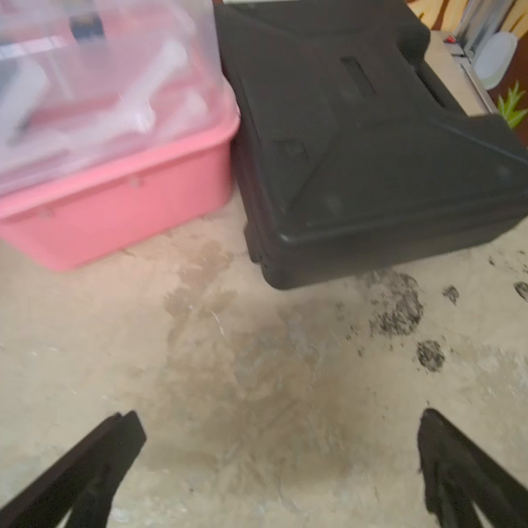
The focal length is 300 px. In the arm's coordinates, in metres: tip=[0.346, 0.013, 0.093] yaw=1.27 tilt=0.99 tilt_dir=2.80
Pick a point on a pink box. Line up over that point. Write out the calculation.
Pink box: pixel (105, 206)
Where the gripper would land: (260, 438)
Offset right in the image: about -0.093 m
Offset up in the image: about 0.106 m
Image right, in the arm's axes = (cos(yaw), sin(yaw)) = (cos(1.27), sin(1.27)) = (0.296, 0.955)
Image up, in the arm's axes = (-sin(yaw), cos(yaw)) = (-0.955, 0.296)
Move = offset right * image right + offset up * image up = -0.093 * (0.296, 0.955) + 0.106 * (-0.955, 0.296) = (-0.129, -0.057) m
Goal = tip + move = (0.346, 0.013) + (-0.129, -0.057) = (0.217, -0.044) m
Length of the move = sqrt((-0.129)^2 + (-0.057)^2) = 0.141 m
Lined up to begin with (within 0.02 m)? 0.141 >= 0.02, so no
